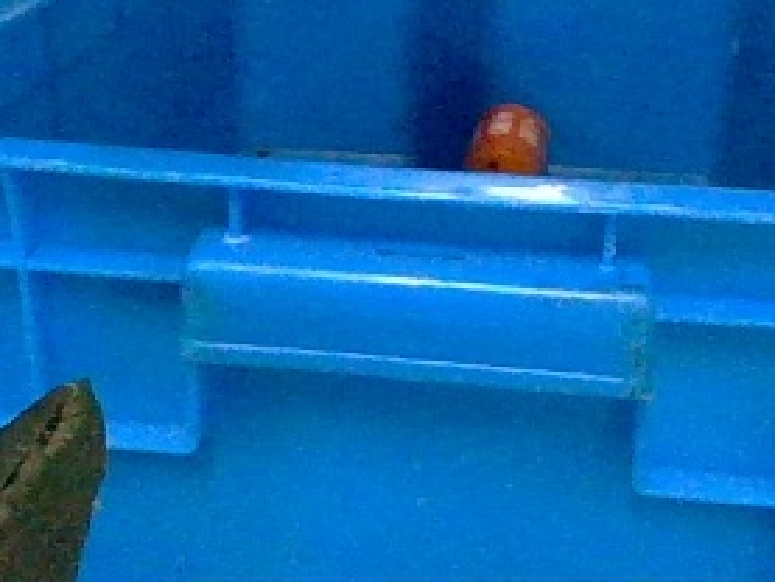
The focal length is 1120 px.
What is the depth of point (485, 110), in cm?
68.8
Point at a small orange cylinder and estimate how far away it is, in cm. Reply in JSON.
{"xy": [510, 138], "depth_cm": 63.3}
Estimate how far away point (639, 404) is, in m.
0.269
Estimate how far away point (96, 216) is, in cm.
26.6
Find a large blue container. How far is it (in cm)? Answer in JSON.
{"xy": [656, 423], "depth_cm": 27.4}
